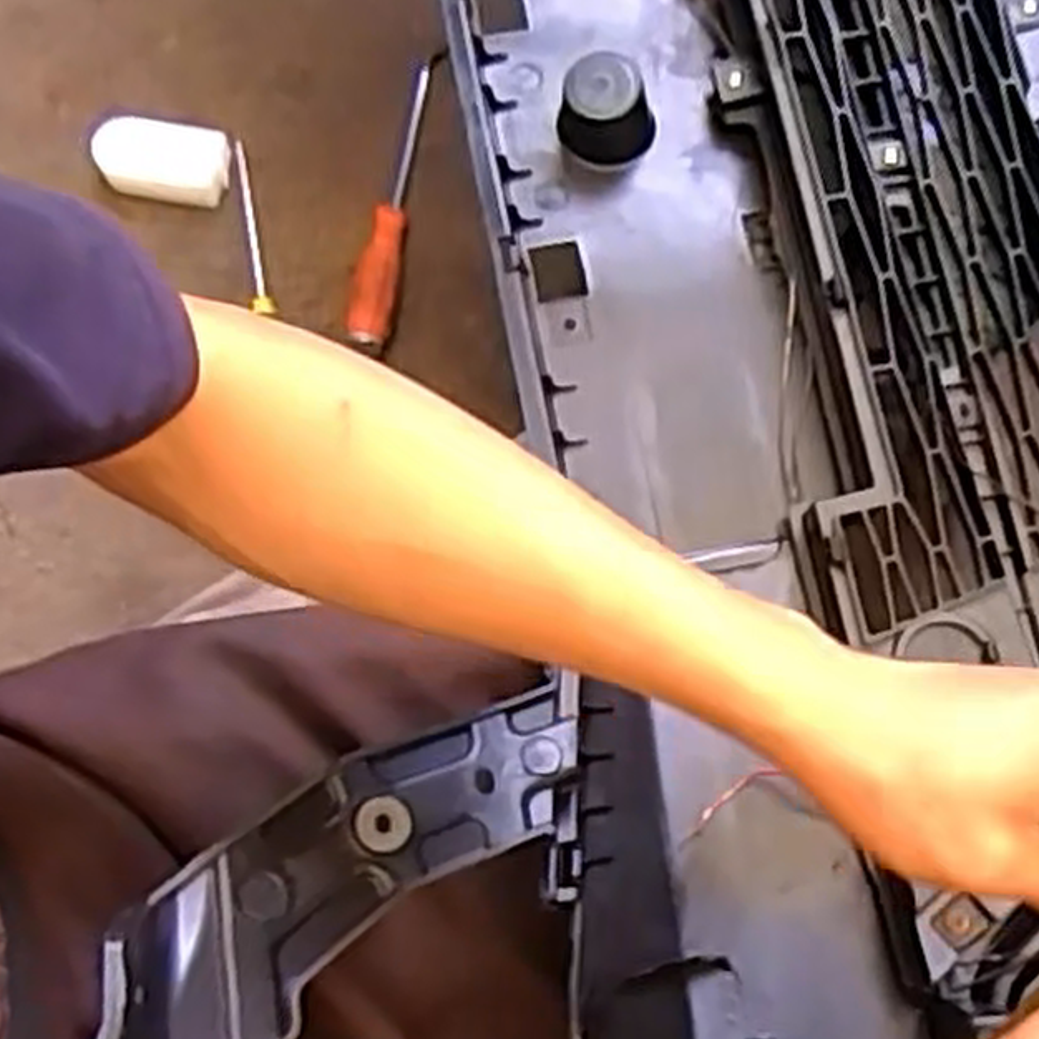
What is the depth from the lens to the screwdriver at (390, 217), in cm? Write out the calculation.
Edge pixels: (425, 58), (369, 355)
Actual size parallel to the image plane ≈ 23.8 cm
Size in pixels = √((425 − 369)² + (355 − 58)²) = 302 px
Focal length ≈ 1280 px
Distance = focal length × actual size / size in pixels = 1280 × 23.8 / 302 = 100.9 cm
